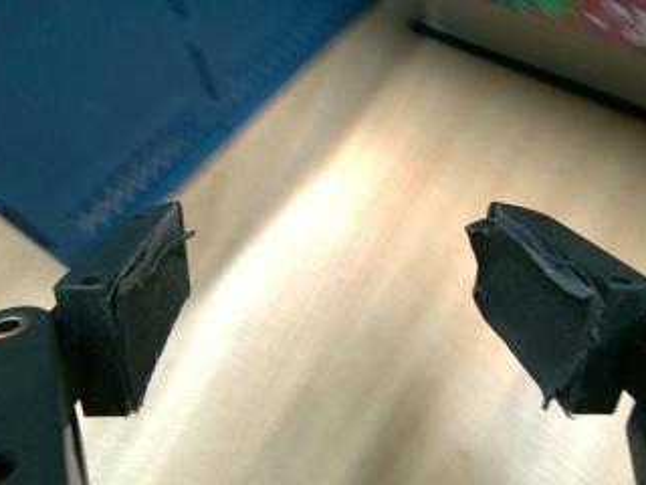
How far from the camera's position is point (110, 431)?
0.136 m

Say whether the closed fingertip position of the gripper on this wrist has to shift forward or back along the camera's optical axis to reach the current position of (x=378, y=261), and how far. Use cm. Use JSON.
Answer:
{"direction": "forward", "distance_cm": 5.0}

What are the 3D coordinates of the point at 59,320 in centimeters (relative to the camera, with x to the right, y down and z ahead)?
(-4.4, 1.3, 7.0)

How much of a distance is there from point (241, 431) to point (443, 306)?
7.6 centimetres

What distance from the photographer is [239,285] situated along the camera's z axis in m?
0.158

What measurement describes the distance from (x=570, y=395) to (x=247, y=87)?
0.540 ft

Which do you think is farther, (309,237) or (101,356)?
(309,237)

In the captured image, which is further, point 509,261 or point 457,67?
point 457,67

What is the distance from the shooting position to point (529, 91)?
19.2cm

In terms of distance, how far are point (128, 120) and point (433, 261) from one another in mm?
117

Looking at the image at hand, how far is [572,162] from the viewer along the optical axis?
172 mm

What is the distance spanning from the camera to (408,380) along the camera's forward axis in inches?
5.41

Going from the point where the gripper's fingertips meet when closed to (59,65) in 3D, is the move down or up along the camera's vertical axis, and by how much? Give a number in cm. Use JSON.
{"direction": "up", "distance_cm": 4.6}

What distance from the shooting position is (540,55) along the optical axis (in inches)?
7.40

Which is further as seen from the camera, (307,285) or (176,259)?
(307,285)

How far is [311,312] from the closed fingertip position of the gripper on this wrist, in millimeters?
52

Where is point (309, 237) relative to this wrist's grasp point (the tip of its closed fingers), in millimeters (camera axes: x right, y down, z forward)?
(-5, 3, 57)

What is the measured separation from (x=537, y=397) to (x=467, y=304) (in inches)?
1.33

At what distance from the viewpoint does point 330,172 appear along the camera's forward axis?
17.9 centimetres

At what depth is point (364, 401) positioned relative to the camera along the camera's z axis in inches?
5.32

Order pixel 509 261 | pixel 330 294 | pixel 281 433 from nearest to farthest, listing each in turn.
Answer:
1. pixel 509 261
2. pixel 281 433
3. pixel 330 294

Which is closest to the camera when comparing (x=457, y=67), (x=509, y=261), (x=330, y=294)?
(x=509, y=261)

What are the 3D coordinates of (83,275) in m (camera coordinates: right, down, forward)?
(-0.040, 0.006, 0.072)

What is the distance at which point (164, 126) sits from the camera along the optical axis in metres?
0.163

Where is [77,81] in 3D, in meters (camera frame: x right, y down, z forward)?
(-0.073, -0.048, 0.127)

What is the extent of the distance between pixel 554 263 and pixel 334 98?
0.467 ft
